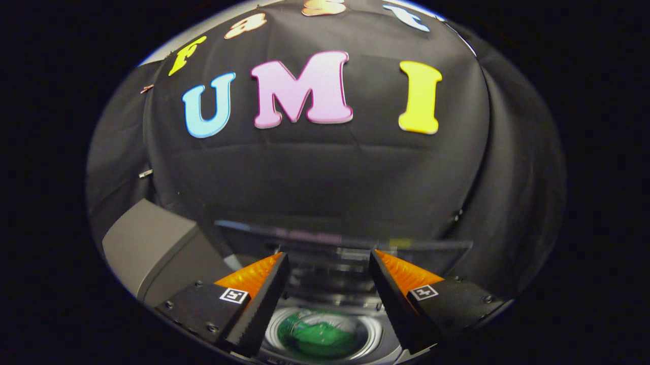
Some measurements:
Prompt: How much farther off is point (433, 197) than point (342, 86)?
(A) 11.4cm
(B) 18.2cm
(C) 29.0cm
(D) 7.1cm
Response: B

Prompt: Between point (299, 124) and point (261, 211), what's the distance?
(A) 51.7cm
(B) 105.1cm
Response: A

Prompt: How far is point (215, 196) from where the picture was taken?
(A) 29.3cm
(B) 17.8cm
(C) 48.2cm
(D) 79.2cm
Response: D

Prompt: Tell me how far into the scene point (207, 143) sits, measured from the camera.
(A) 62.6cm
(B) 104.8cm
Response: A

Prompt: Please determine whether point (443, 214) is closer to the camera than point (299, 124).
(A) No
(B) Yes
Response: A

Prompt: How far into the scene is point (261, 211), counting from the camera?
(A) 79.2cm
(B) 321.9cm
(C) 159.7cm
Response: A

